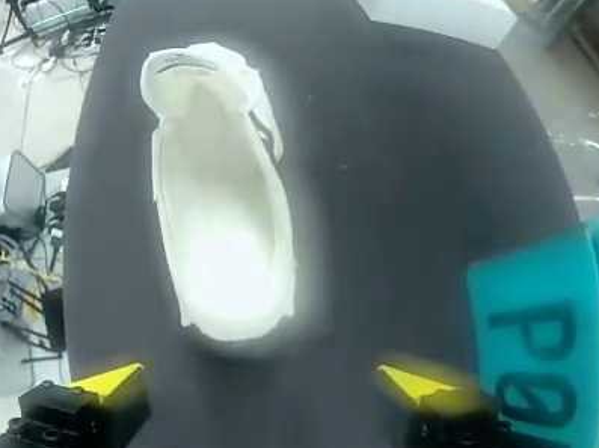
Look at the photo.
depth reading for the surface at (20, 290)	27.9 inches
front-most of the surface at (97, 92), the surface at (55, 278)	the surface at (97, 92)
distance camera to the surface at (18, 142)	40.3 inches
the surface at (313, 83) camera distance	13.8 inches
